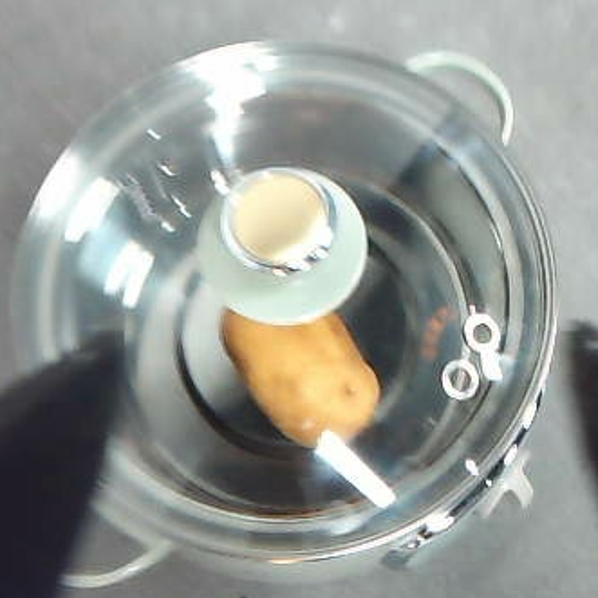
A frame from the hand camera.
Input: Against the potato, is the knob down or up in the picture?
[A] up
[B] down
Output: A
Input: To line the gripper up with the knob along the image's horizontal axis, should it move left or right?
[A] right
[B] left
Output: B
Input: Which way along the left-right axis of the frame is the lid from the hand?
[A] right
[B] left
Output: B
Input: What lateral direction should the gripper take to approach the potato?
[A] right
[B] left
Output: B
